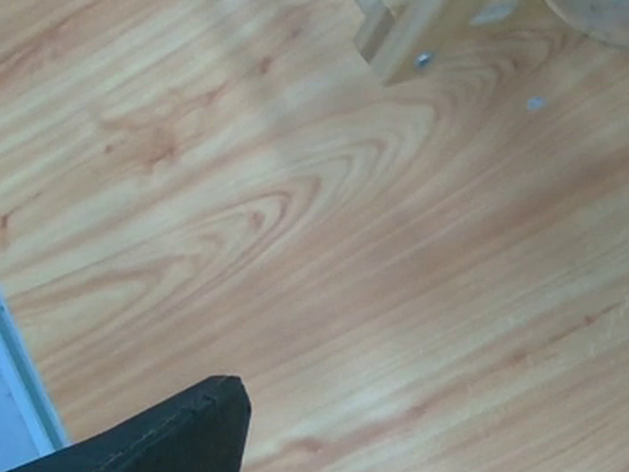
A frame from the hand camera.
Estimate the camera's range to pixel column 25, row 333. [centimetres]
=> ~42.8 cm
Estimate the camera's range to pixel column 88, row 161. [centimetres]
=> ~42.8 cm
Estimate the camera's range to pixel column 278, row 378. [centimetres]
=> ~38.7 cm
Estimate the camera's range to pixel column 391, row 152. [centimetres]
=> ~38.3 cm
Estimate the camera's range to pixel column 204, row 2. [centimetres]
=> ~41.9 cm
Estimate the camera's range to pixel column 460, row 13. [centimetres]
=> ~20.7 cm
